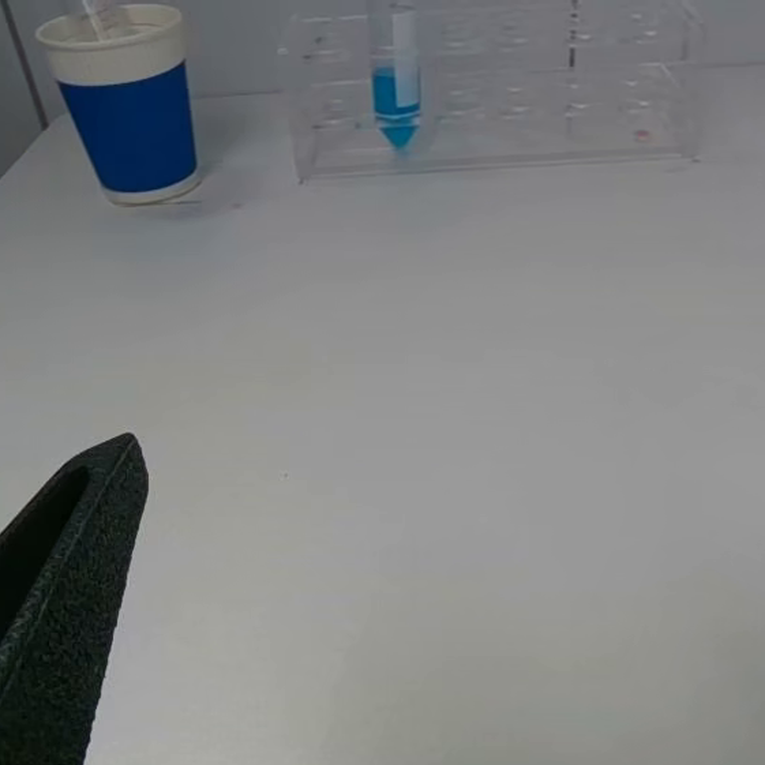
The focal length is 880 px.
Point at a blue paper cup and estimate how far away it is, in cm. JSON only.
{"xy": [127, 101], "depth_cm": 47.6}
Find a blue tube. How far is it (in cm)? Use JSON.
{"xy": [394, 82], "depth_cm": 51.3}
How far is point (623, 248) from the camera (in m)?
0.440
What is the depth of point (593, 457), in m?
0.324
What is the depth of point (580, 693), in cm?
24.9
